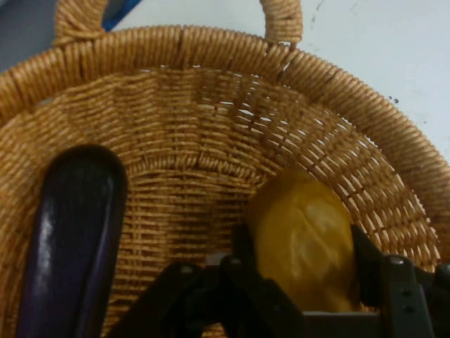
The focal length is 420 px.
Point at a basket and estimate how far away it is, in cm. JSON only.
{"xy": [205, 110], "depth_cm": 24.4}
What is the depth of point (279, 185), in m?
0.18
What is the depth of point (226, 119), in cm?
24.8
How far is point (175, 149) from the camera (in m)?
0.25
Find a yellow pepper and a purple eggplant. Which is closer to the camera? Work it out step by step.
Yellow pepper: pixel (299, 221), depth ≈ 15.9 cm
Purple eggplant: pixel (74, 246), depth ≈ 20.1 cm
Compare the depths: 15.9 < 20.1
Answer: yellow pepper
